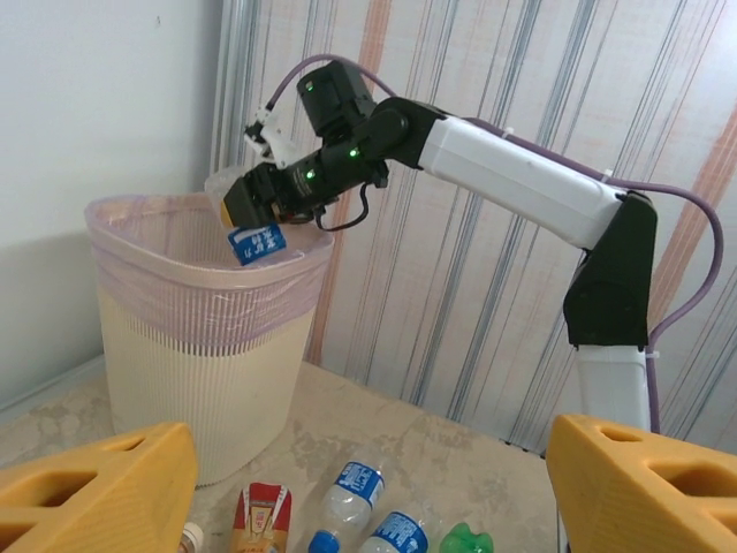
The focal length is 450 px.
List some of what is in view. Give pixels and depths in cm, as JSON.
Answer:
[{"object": "bottle", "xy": [257, 242], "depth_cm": 52.3}, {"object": "bin", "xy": [184, 369], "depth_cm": 47.6}]

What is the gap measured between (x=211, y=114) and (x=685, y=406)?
3.183 ft

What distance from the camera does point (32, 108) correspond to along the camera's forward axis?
0.585 m

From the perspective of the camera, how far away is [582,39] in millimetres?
618

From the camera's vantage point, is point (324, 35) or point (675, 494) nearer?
point (675, 494)

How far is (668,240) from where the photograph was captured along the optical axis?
64.2cm

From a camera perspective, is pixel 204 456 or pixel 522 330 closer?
pixel 204 456

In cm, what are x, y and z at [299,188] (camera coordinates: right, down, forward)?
(-7.2, -9.6, 50.5)

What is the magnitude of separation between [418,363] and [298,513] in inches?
14.52

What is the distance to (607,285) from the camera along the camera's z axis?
0.373 meters

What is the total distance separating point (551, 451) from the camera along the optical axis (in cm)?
9.3

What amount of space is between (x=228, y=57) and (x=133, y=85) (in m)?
0.173

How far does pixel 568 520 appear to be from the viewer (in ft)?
0.283

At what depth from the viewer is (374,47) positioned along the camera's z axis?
717mm

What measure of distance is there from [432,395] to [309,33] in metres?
0.676

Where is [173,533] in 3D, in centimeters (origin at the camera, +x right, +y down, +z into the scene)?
(-3.6, 5.0, 8.5)

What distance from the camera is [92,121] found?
66.5 centimetres

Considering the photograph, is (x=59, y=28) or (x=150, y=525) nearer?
(x=150, y=525)
